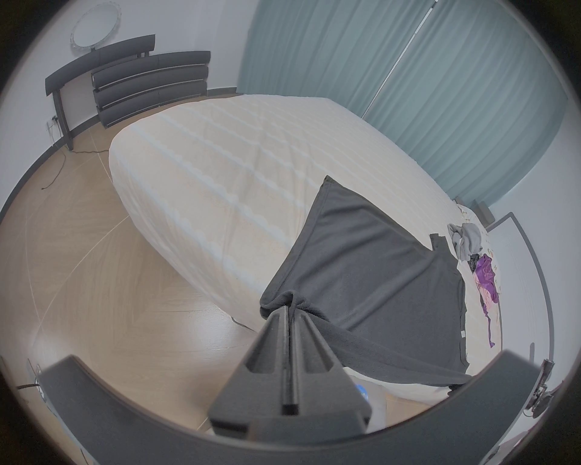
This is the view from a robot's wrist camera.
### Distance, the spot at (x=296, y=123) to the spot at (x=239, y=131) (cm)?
The distance is about 23.2 cm.

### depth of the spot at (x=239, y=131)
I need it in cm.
About 33.8 cm from the camera.

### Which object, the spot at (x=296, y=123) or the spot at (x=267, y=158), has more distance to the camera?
I think the spot at (x=296, y=123).

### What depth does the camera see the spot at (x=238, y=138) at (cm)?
Around 31.8 cm.

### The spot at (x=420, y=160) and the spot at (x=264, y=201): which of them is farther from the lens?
It's the spot at (x=420, y=160).

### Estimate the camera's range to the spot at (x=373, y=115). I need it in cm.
About 115.7 cm.

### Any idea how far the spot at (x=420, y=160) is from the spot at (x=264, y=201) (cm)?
That's roughly 175.1 cm.

